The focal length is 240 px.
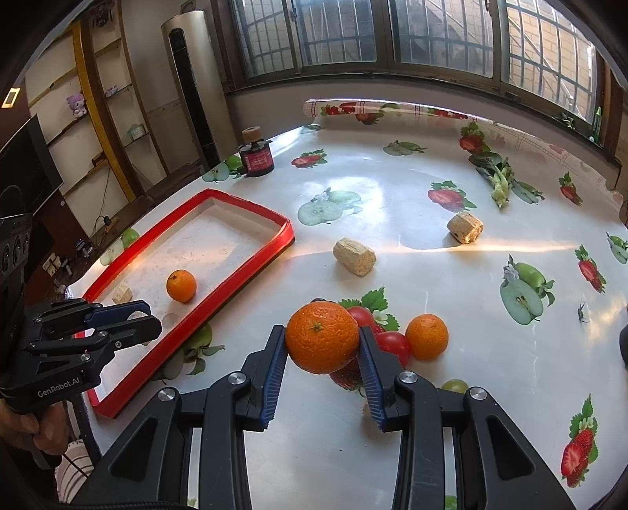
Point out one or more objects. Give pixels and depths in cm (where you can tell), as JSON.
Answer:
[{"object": "round table", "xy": [392, 450], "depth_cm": 12.9}, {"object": "plush toy", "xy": [77, 105]}, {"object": "dark screen", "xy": [28, 161]}, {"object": "fruit-print oilcloth", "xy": [451, 195], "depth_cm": 30.9}, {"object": "tower air conditioner", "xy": [192, 79]}]

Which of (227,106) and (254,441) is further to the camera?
(227,106)

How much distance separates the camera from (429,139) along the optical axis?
453mm

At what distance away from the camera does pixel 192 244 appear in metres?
0.304

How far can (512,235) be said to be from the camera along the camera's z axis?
244 mm

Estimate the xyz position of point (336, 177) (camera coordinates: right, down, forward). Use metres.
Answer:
(0.027, -0.152, 0.373)

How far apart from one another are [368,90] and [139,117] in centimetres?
173.9

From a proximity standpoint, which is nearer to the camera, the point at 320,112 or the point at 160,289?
the point at 160,289

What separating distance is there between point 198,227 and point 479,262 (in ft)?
1.244

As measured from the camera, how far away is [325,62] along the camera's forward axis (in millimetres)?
1190

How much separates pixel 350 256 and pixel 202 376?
176 mm

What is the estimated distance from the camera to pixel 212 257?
0.277 meters

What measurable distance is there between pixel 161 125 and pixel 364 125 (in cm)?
198.4

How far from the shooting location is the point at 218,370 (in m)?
0.185

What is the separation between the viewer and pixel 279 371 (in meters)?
0.097

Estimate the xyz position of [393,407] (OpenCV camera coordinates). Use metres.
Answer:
(0.025, 0.046, 0.070)

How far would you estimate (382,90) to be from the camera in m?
1.024

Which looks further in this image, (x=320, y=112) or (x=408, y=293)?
(x=320, y=112)
